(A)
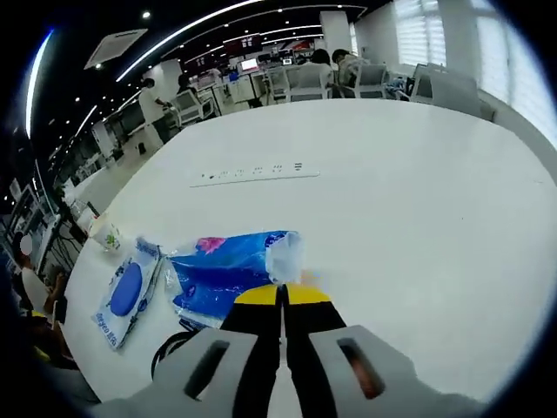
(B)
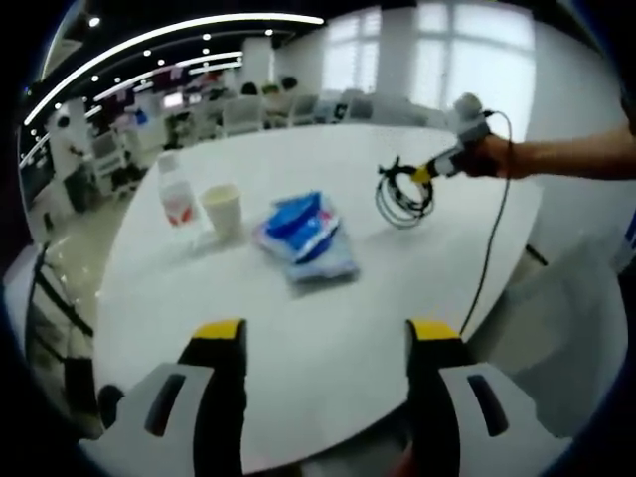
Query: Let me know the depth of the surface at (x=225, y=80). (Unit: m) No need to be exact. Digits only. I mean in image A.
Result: 3.9
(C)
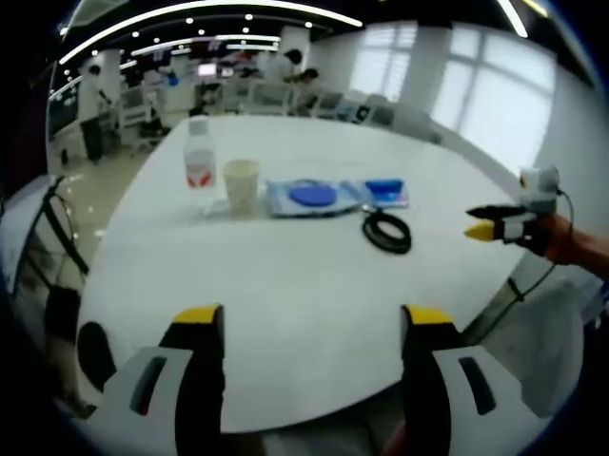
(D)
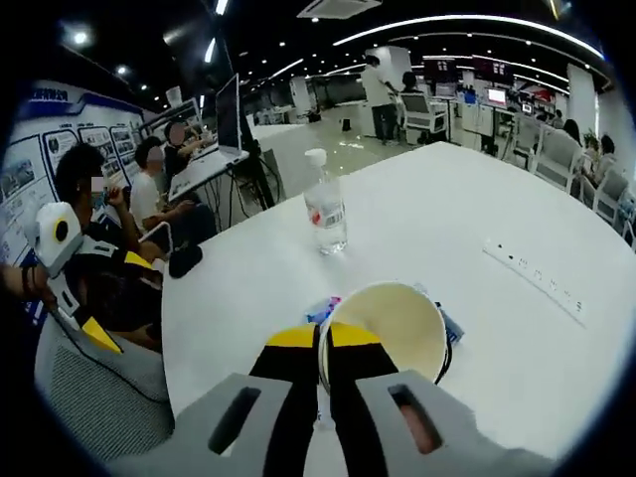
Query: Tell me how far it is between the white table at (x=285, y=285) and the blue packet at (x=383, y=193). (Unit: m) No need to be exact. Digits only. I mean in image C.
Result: 0.4
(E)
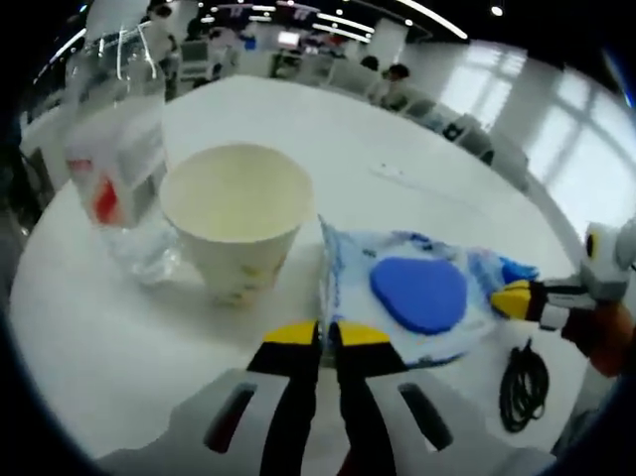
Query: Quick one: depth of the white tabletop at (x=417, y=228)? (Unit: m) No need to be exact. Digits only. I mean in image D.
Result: 0.4
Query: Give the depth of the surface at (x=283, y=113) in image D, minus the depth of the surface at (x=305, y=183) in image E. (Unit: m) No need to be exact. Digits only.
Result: 5.0
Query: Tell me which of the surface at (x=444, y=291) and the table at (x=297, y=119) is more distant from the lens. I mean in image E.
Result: table at (x=297, y=119)
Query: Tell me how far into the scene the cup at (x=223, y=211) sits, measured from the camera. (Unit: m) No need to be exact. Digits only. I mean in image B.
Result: 0.3
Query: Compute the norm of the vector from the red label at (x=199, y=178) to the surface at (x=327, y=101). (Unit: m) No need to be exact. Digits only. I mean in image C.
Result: 2.6
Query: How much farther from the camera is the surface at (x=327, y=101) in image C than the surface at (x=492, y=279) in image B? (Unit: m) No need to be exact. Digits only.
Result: 2.0
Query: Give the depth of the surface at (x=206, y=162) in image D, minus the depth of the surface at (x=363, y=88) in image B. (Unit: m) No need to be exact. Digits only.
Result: -2.3
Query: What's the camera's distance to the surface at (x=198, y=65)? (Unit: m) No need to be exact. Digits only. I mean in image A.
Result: 2.4
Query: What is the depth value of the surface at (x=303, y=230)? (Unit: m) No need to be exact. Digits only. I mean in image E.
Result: 0.2
